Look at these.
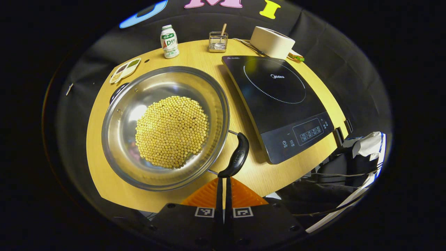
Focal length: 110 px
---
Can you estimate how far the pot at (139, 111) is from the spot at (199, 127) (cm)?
16.9 cm

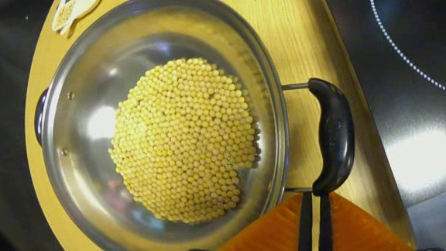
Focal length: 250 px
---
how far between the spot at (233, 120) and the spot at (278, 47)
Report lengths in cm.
9.4 cm

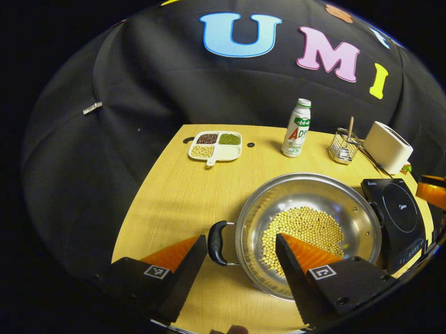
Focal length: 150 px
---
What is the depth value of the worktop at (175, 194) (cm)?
33.1 cm

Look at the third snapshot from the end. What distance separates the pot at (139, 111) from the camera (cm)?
22.2 cm

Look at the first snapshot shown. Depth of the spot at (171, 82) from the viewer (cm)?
23.3 cm

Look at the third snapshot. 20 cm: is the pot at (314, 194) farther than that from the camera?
yes

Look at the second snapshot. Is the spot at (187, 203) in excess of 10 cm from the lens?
yes

